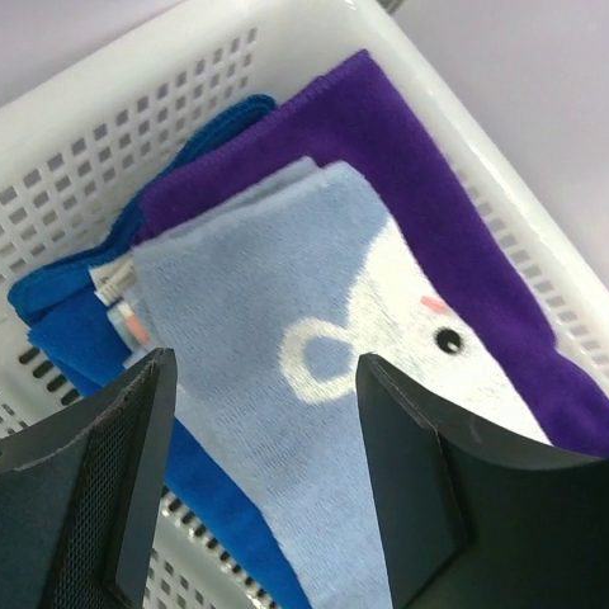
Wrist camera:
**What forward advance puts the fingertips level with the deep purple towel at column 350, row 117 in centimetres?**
I'd say 13.4 centimetres.

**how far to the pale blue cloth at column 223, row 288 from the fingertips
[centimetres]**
That's about 5.7 centimetres.

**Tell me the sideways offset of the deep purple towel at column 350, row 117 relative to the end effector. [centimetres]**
My estimate is 3.8 centimetres right.

